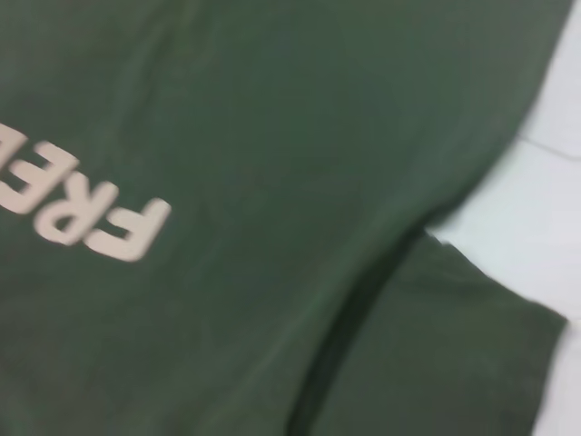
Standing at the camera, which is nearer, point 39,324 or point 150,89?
point 39,324

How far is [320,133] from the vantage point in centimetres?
39.6

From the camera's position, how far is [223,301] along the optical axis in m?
0.32

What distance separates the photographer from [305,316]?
0.31 metres

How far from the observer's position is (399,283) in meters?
0.33

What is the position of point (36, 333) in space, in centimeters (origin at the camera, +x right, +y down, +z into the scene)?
(-14.3, 6.3, 30.6)

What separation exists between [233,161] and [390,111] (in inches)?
4.93

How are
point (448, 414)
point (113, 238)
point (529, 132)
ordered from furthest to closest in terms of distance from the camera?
point (529, 132) > point (113, 238) > point (448, 414)

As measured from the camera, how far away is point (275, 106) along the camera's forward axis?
0.41 meters

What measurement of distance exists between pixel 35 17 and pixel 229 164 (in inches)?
9.09

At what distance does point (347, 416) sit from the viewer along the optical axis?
0.28 metres

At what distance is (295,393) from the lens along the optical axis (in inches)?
11.37

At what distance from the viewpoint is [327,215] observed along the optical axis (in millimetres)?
356

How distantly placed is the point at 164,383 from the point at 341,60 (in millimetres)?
281

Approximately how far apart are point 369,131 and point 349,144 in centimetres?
2.0

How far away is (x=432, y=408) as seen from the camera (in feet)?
0.95

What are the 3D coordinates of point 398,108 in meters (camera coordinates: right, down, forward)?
(0.077, -0.083, 0.413)

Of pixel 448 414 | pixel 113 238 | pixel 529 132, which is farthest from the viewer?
pixel 529 132

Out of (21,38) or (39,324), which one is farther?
(21,38)

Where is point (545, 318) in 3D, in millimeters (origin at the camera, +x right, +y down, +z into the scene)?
(144, 57, 322)

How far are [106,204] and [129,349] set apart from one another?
100 mm

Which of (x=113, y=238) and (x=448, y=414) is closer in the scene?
(x=448, y=414)

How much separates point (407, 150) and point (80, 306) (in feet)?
0.78
